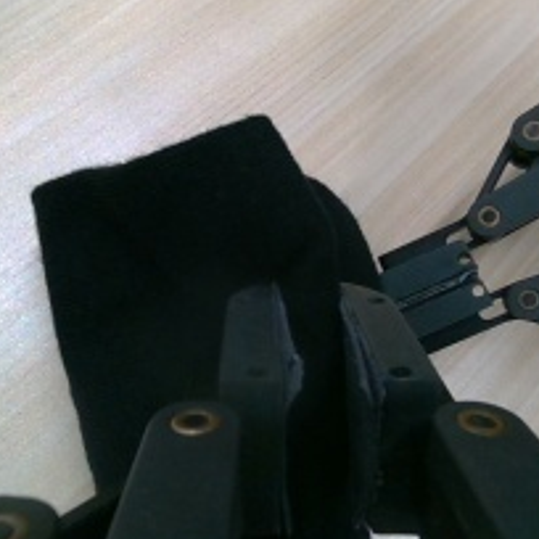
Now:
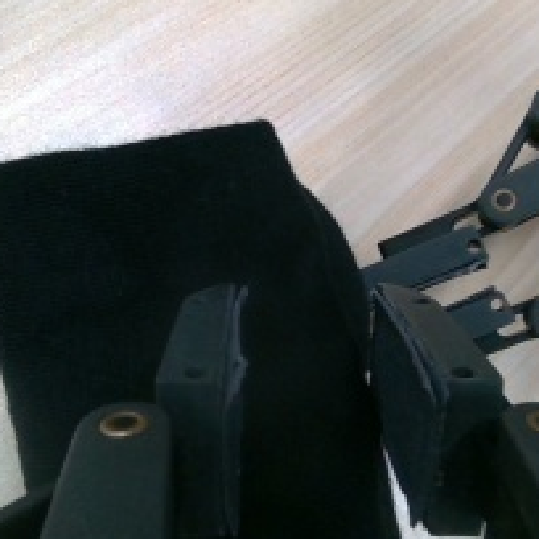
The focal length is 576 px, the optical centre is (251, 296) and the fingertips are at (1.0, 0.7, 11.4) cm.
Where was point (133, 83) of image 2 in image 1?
[112, 112]
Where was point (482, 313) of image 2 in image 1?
[463, 299]
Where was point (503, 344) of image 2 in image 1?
[484, 326]
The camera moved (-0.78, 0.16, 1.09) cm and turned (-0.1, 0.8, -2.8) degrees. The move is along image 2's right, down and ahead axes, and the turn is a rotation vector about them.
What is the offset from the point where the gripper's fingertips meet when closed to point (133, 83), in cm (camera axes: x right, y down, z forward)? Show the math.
In image 1: (112, 112)
Lens distortion: small
Corrected for the turn = (112, 112) rotated by (0.1, -0.8, 2.8) degrees = (113, 103)
Shift in x = 113 - 133 = -20 px
Pixels from centre = 113 - 251 = -138 px
Depth = (focal length · move right - pixels from centre · move ahead) / shift = (576 · (-0.78) - (-138) · 1.09) / (-20) = (-449.28 - (-150.42)) / (-20) = -298.86 / (-20) = 14.9 cm
Right of the camera = (x - centre x) · depth / focal length = (133 - 251) · 14.9 / 576 = -3.1 cm
Down from the camera = (y - centre y) · depth / focal length = (83 - 296) · 14.9 / 576 = -5.5 cm
Offset = (right, down, depth) - fingertips = (-3.1, -5.5, 14.9) - (1.0, 0.7, 11.4) = (-4.1, -6.2, 3.5) cm
If I closed now, would that point be between the fingertips? no
